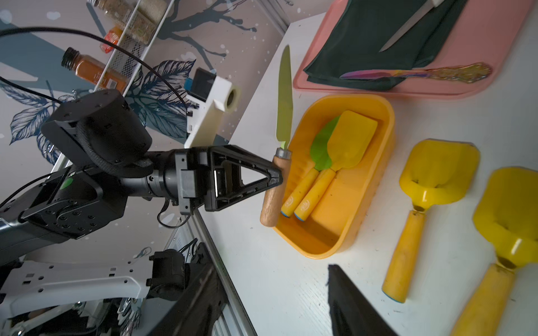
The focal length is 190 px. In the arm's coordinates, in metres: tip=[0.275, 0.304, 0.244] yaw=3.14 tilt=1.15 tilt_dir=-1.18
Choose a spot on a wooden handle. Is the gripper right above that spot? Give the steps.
Wooden handle: pixel (398, 277)
Where the gripper would land: (382, 283)
Gap right in the picture: about 0.020 m
Gap up in the picture: about 0.006 m
Picture right, in the arm's axes = (cos(yaw), sin(yaw)) = (cos(3.14), sin(3.14)) = (-1.000, 0.002)
Picture up, in the arm's axes = (-sin(yaw), cos(yaw)) = (-0.002, -1.000)
Move = gap right * picture right + gap up * picture up = 0.020 * (-1.000, 0.002) + 0.006 * (-0.002, -1.000) = (-0.020, -0.006) m
New position = tip + move = (0.275, 0.304) + (-0.020, -0.006) = (0.255, 0.298) m
Distance to move = sqrt((-0.020)^2 + (-0.006)^2) = 0.021 m
Lined up (within 0.02 m)? 0.021 >= 0.02, so no
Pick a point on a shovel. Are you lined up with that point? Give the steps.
Shovel: pixel (436, 177)
Where the gripper would land: (382, 283)
Gap right in the picture: about 0.090 m
Gap up in the picture: about 0.104 m
Picture right, in the arm's axes = (cos(yaw), sin(yaw)) = (cos(3.14), sin(3.14)) = (-1.000, 0.002)
Picture up, in the arm's axes = (-sin(yaw), cos(yaw)) = (-0.002, -1.000)
Move = gap right * picture right + gap up * picture up = 0.090 * (-1.000, 0.002) + 0.104 * (-0.002, -1.000) = (-0.090, -0.104) m
New position = tip + move = (0.275, 0.304) + (-0.090, -0.104) = (0.185, 0.200) m
Distance to move = sqrt((-0.090)^2 + (-0.104)^2) = 0.138 m
Lined up (within 0.02 m)? 0.138 >= 0.02, so no
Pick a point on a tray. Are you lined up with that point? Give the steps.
Tray: pixel (488, 25)
Where the gripper would land: (382, 283)
Gap right in the picture: about 0.217 m
Gap up in the picture: about 0.294 m
Picture right, in the arm's axes = (cos(yaw), sin(yaw)) = (cos(3.14), sin(3.14)) = (-1.000, 0.002)
Picture up, in the arm's axes = (-sin(yaw), cos(yaw)) = (-0.002, -1.000)
Move = gap right * picture right + gap up * picture up = 0.217 * (-1.000, 0.002) + 0.294 * (-0.002, -1.000) = (-0.218, -0.294) m
New position = tip + move = (0.275, 0.304) + (-0.218, -0.294) = (0.057, 0.010) m
Distance to move = sqrt((-0.218)^2 + (-0.294)^2) = 0.366 m
Lined up (within 0.02 m)? 0.366 >= 0.02, so no
